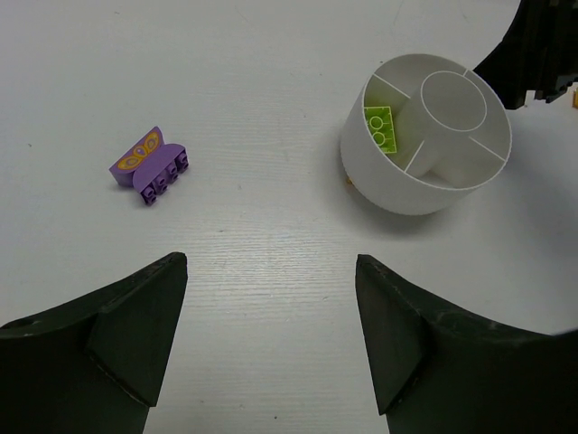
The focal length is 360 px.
| the purple printed brick at 149,166 vs the spot at 314,18 farther | the spot at 314,18 |
| viewer distance to the spot at 247,285 | 13.6 inches |
| distance from camera to the spot at 201,39 | 17.1 inches |
